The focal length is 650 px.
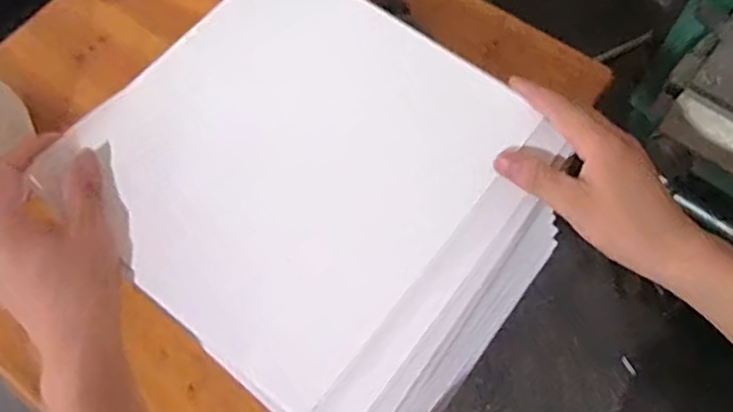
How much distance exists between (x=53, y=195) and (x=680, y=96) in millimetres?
580

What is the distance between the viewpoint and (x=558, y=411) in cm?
139.0

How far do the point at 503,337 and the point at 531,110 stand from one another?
1.063 m

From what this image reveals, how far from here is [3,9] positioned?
1.583 meters

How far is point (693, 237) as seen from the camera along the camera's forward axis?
1.267 ft

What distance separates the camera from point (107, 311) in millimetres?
433

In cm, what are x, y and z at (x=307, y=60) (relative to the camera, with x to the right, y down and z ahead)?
(-4.4, -11.4, 50.5)

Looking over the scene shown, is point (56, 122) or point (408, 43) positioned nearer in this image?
point (408, 43)

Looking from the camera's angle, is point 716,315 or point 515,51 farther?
point 515,51

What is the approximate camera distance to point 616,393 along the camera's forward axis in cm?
139.3

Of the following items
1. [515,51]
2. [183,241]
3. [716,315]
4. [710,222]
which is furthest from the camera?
[515,51]

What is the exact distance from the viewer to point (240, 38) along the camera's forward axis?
516 millimetres

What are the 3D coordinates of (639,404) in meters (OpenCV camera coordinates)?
(0.596, 0.431, 1.381)

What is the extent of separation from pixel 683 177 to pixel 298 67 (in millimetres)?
624

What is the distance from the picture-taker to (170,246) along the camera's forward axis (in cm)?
46.0

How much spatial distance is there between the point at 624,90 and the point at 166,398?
0.773 m

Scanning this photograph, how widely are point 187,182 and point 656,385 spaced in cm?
125.2

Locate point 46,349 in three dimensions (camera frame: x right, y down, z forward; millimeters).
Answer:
(-186, 83, 414)

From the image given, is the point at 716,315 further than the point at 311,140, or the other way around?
the point at 311,140

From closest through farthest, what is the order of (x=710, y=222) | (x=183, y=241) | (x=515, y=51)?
(x=183, y=241)
(x=710, y=222)
(x=515, y=51)

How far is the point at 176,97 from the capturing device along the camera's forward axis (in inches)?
19.81

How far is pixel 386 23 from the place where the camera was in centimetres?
49.4

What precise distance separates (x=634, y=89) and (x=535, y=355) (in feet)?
2.266
